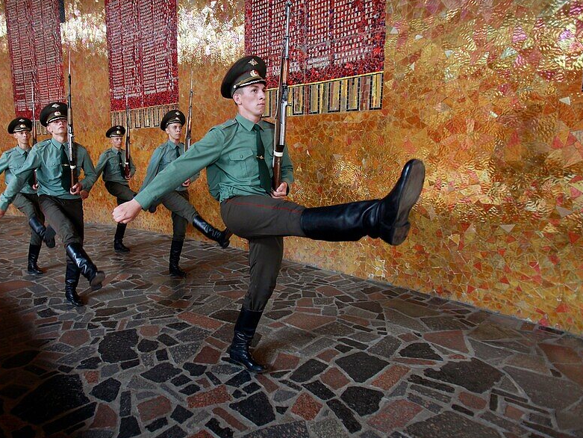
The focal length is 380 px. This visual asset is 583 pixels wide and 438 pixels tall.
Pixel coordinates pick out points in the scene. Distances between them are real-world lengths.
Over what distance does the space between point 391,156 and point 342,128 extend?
816 millimetres

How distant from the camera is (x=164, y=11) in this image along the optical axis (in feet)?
23.5

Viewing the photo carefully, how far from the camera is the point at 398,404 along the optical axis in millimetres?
2665

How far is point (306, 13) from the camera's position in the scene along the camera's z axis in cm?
535

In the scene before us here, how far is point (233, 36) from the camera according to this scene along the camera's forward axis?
20.6ft

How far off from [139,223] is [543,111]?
7.59m

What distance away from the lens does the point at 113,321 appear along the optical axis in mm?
3654

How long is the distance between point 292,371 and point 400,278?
8.07ft

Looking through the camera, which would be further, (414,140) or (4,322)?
(414,140)

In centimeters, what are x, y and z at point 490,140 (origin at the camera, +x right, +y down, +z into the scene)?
(202, -81, 419)

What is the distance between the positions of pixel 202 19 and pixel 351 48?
3.22 meters

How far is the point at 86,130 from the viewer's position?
29.1ft

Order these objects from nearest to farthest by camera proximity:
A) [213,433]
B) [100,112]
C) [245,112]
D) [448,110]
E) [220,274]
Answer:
1. [213,433]
2. [245,112]
3. [448,110]
4. [220,274]
5. [100,112]

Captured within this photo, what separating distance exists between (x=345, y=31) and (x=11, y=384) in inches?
205

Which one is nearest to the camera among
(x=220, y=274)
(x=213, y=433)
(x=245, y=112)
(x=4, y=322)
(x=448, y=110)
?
(x=213, y=433)

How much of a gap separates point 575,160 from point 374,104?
2127 millimetres

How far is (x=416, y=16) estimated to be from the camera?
4.49 m

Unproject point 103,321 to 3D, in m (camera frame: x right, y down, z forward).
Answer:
(-1.94, 1.05, 3.66)

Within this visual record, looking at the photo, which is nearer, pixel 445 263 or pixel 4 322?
pixel 4 322

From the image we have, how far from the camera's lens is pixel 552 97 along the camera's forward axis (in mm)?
3815

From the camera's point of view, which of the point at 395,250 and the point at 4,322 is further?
the point at 395,250

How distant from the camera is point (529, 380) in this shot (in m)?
3.07

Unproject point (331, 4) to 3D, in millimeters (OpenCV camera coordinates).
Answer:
(507, -2857, 5082)
